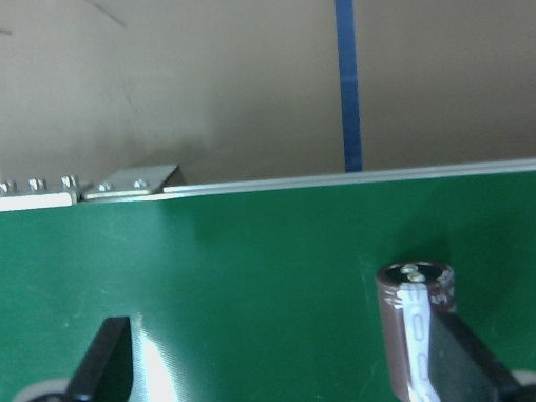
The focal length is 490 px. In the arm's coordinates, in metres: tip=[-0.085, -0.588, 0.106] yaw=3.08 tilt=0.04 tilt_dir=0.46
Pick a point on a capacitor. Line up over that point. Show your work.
Capacitor: pixel (415, 288)
Spot straight below the gripper: (271, 273)
Gap right in the picture ≈ 0.053 m
Gap up in the picture ≈ 0.001 m
Picture right, in the arm's axes = (cos(yaw), sin(yaw)) = (cos(3.08), sin(3.08)) = (-0.998, 0.062)
Picture up, in the arm's axes = (-sin(yaw), cos(yaw)) = (-0.062, -0.998)
Move = gap right · picture right + gap up · picture up = 0.053 · (-0.998, 0.062) + 0.001 · (-0.062, -0.998) = (-0.053, 0.002) m
Target = tip + move = (-0.085, -0.588) + (-0.053, 0.002) = (-0.138, -0.586) m
Length of the move = √((-0.053)² + 0.002²) = 0.053 m
Already lined up (within 0.02 m)? 0.053 ≥ 0.02, so no
